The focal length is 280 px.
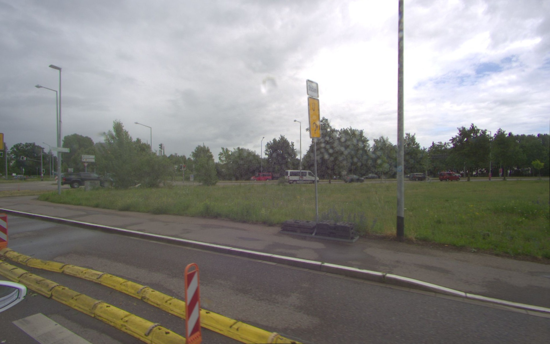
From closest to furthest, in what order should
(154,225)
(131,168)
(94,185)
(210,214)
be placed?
(154,225), (210,214), (94,185), (131,168)

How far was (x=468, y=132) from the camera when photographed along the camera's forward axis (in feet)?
178

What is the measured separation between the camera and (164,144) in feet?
143

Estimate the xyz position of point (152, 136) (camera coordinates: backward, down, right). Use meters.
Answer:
(-50.62, -6.97, -22.13)

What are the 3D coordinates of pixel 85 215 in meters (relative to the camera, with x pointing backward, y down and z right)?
(-10.38, 1.35, -7.01)

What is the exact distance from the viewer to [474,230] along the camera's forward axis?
21.9ft

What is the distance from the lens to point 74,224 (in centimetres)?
915

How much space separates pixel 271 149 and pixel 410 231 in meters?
65.5

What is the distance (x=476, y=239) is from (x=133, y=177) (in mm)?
25945

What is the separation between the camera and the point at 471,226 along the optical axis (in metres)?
6.85

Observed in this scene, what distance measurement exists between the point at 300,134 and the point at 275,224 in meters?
37.3

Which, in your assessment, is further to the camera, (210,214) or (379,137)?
(379,137)

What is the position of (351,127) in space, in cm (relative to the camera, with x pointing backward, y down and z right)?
(-7380, -1259, 1994)

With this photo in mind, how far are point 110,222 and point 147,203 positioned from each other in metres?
3.20

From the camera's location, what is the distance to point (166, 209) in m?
10.5

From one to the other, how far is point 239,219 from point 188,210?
2.62 m

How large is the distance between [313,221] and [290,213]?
167cm

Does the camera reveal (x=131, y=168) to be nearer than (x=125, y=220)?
No

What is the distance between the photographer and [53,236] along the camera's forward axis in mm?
7363

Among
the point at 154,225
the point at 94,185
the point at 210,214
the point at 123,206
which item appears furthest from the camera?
the point at 94,185

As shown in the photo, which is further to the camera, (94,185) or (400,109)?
(94,185)

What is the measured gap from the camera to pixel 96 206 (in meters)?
12.8

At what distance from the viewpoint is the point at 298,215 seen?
8.86 m
